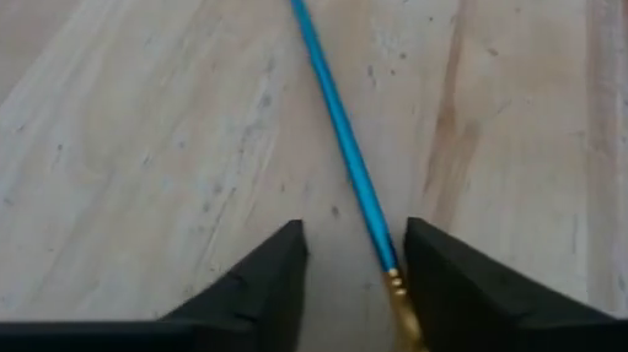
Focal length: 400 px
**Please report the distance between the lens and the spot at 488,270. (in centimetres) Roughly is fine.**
Depth: 7 centimetres.

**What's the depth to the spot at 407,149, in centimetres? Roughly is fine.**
12 centimetres or so.

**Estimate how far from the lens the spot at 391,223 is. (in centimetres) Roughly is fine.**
About 11 centimetres from the camera.

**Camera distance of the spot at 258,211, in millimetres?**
Maybe 109 millimetres.

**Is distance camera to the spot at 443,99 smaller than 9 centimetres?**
No.

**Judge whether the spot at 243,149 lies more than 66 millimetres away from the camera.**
Yes.

